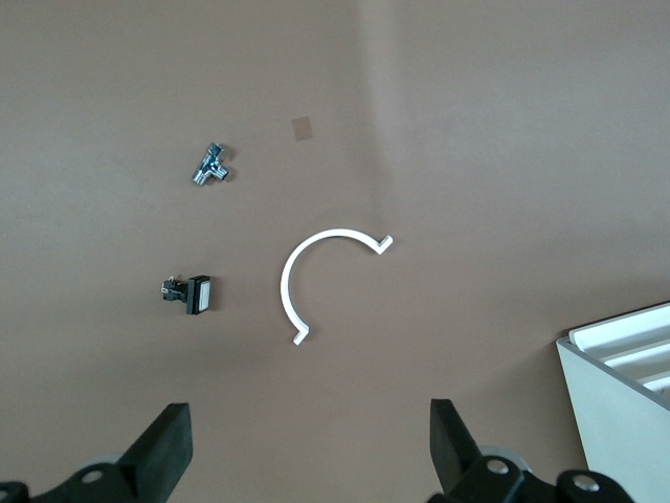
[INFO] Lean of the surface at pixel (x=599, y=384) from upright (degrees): 4
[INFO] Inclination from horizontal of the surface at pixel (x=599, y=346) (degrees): 5
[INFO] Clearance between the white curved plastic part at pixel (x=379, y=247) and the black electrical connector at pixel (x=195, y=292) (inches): 4
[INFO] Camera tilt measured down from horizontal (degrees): 83
